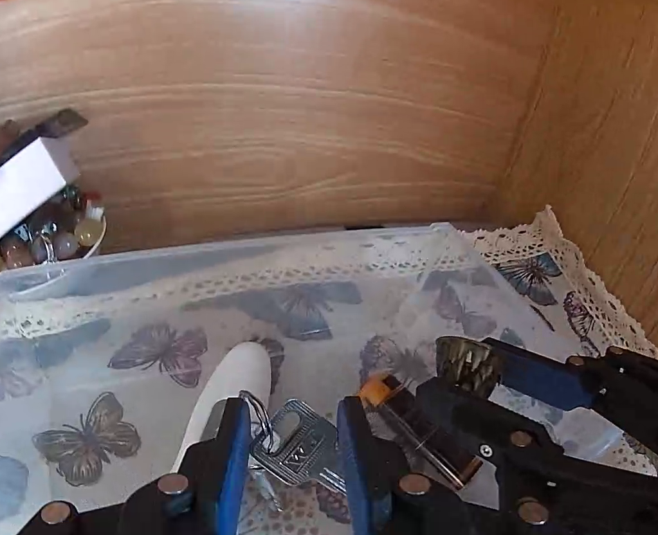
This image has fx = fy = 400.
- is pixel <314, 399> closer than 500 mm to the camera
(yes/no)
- yes
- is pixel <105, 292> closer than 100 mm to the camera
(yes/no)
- no
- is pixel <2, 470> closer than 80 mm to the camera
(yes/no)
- no
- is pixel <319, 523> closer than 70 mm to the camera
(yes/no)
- no
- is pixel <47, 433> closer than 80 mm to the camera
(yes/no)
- no
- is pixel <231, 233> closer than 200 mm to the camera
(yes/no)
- no
